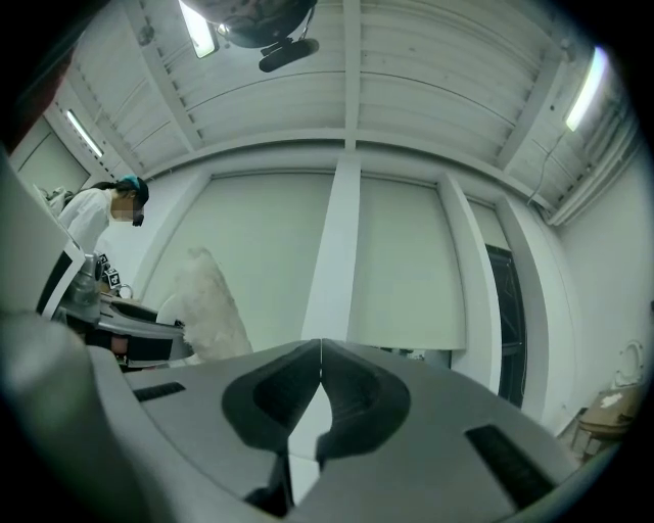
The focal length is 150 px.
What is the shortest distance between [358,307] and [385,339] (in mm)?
227

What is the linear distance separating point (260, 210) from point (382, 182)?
1140 mm

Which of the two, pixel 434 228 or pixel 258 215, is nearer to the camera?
pixel 434 228

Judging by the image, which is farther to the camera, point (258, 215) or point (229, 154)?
point (229, 154)

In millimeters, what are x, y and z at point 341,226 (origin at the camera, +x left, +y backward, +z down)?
(-103, -887, -212)

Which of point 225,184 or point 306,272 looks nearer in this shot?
point 306,272

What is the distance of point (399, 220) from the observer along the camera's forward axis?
108.7 cm

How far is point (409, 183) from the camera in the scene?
1.277 metres

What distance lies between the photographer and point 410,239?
100.5 cm

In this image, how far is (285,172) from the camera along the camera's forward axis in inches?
56.20

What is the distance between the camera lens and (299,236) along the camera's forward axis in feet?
3.565

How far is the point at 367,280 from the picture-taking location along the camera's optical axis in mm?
892

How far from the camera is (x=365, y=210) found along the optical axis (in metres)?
1.140

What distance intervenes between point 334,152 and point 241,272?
1293mm

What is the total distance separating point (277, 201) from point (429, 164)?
4.751ft

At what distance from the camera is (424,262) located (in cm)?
92.2

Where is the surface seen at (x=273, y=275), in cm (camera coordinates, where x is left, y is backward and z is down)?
(33.0, -97.1, 8.4)

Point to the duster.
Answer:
(208, 300)
